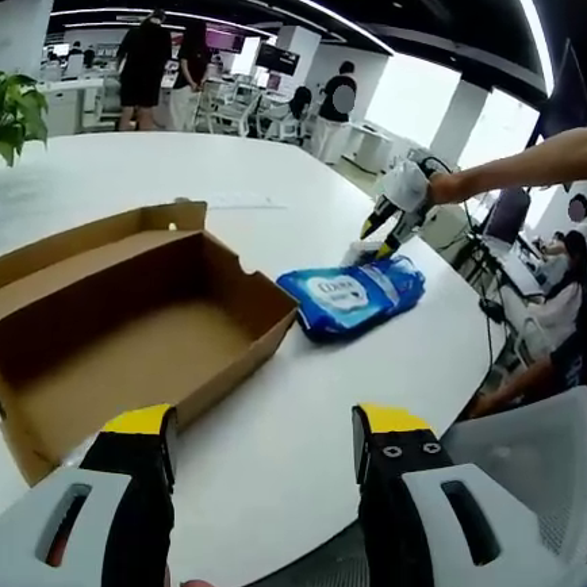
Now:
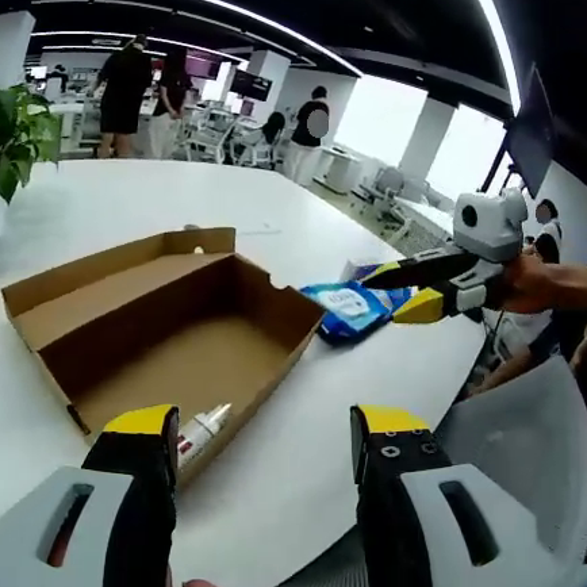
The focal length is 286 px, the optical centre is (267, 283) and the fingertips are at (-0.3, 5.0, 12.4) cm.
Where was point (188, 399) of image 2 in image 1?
[145, 392]
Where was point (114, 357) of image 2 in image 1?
[65, 343]
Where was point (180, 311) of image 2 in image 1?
[140, 295]
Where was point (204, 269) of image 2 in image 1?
[162, 249]
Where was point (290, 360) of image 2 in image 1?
[250, 354]
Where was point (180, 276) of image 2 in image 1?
[132, 256]
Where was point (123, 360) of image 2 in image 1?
[76, 346]
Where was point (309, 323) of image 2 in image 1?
[280, 314]
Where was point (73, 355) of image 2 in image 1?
[20, 338]
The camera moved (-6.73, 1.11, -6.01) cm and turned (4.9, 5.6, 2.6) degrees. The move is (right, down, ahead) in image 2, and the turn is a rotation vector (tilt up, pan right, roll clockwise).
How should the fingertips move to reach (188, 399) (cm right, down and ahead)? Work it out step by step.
Match in image 1: (145, 392)
Lens distortion: too large to triangulate
Estimated depth ≈ 28.7 cm
Right of the camera ≈ -8.7 cm
Down from the camera ≈ 12.7 cm
Offset = (right, down, depth) − fingertips = (-8.7, 12.7, 28.7) − (-0.3, 5.0, 12.4) = (-8.4, 7.7, 16.3) cm
If I closed now, would that point be between the fingertips? no
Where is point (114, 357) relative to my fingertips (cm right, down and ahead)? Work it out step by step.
Match in image 1: (65, 343)
Lens distortion: too large to triangulate
Estimated depth ≈ 27.5 cm
Right of the camera ≈ -16.9 cm
Down from the camera ≈ 8.2 cm
Offset = (right, down, depth) − fingertips = (-16.9, 8.2, 27.5) − (-0.3, 5.0, 12.4) = (-16.6, 3.2, 15.1) cm
If I closed now, would that point be between the fingertips? no
